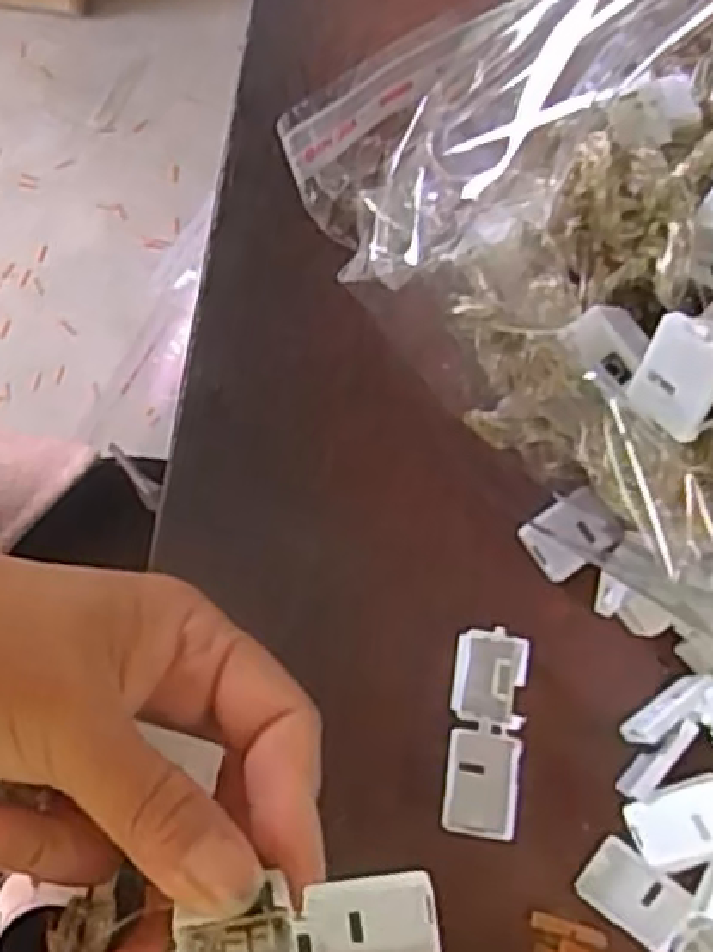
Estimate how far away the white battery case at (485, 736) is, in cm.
29.5
